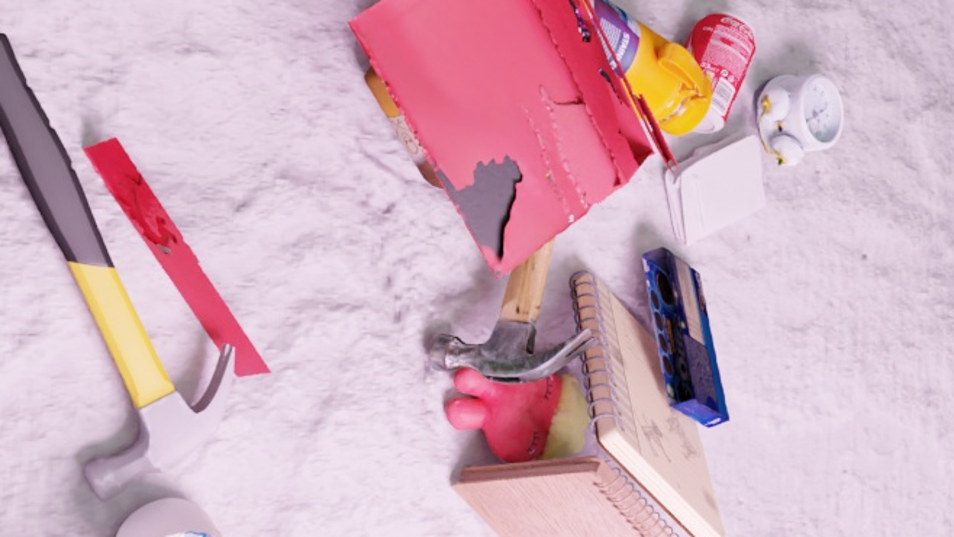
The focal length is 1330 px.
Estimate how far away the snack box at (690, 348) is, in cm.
119.7
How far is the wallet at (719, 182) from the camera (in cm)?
127.9
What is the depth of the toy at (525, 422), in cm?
113.0
